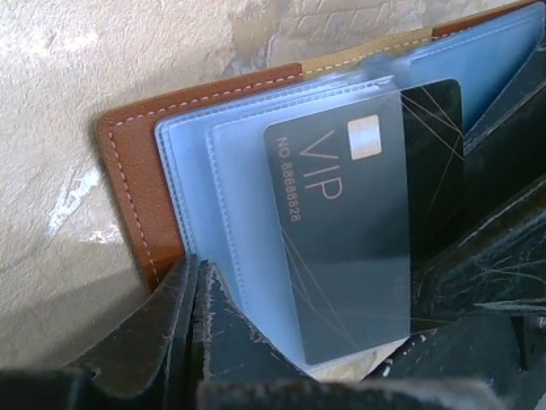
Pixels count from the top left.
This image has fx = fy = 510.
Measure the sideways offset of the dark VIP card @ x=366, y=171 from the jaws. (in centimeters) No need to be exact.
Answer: right by 5 centimeters
